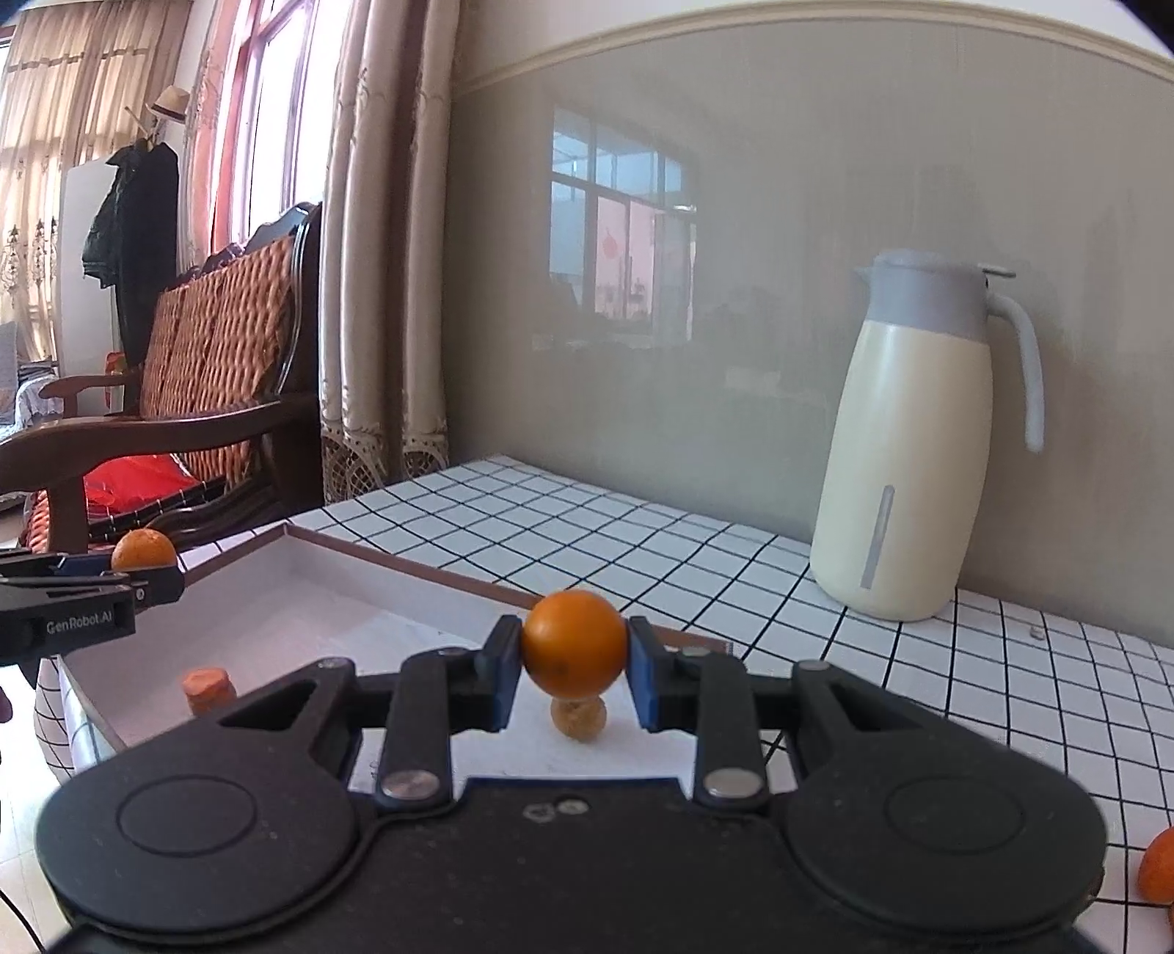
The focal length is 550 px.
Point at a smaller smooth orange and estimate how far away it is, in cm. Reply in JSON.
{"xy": [574, 643], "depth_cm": 13.0}
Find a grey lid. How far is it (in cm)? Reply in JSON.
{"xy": [927, 297], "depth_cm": 29.7}
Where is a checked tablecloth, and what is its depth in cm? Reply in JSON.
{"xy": [661, 544], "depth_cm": 48.4}
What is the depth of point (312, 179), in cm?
111.8
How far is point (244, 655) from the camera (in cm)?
29.0
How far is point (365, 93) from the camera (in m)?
0.536
